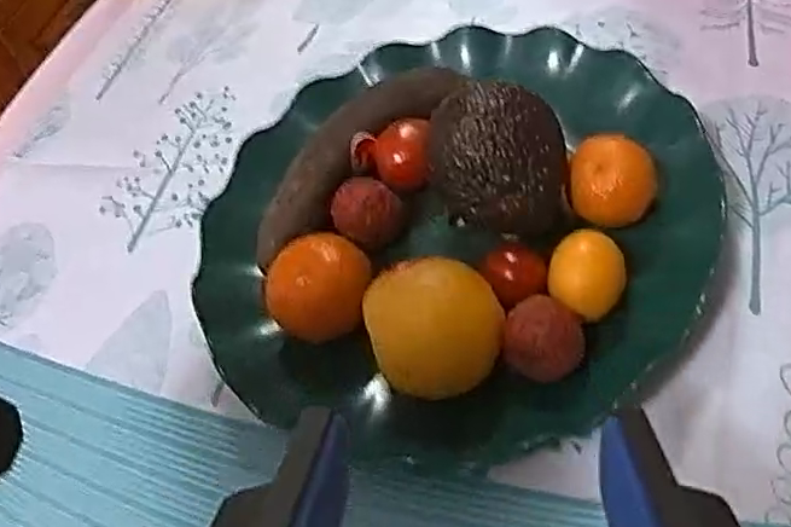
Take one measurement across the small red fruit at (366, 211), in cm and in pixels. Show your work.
True span ≈ 3.4 cm
Endpoints: (336, 191), (399, 233)
Apparent span = √((399 - 336)² + (233 - 191)²) = 76 px
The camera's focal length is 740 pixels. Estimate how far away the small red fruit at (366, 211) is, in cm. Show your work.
Distance = focal length · true span / apparent span = 740 · 3.4 / 76 = 33.1 cm
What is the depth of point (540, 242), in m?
0.306
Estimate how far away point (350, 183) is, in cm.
32.9
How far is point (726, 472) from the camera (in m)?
0.251
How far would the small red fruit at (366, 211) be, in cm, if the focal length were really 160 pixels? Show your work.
Distance = focal length · true span / apparent span = 160 · 3.4 / 76 = 7.2 cm
